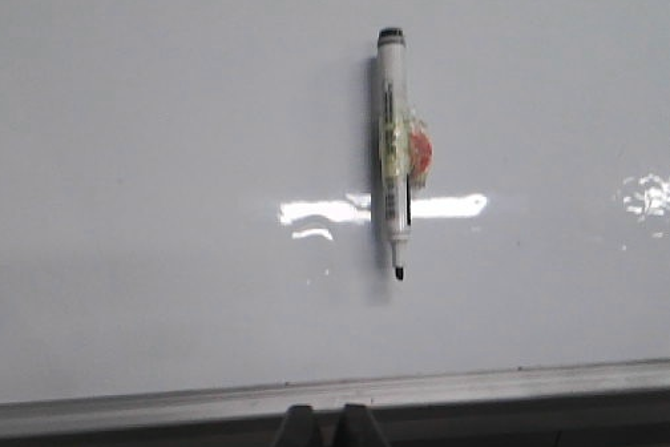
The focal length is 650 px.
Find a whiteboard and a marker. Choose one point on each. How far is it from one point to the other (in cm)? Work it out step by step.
Whiteboard: at (140, 173), depth ≈ 35.7 cm
Marker: at (395, 113), depth ≈ 35.1 cm
Offset in the image plane ≈ 14.2 cm
Depth offset = 35.7 - 35.1 = 0.6 cm
Distance = √(offset in the image plane² + depth offset²) = √(14.2² + 0.6²) = 14.2 cm
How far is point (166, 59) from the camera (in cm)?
35.8
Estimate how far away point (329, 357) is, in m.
0.374
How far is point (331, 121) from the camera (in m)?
0.370
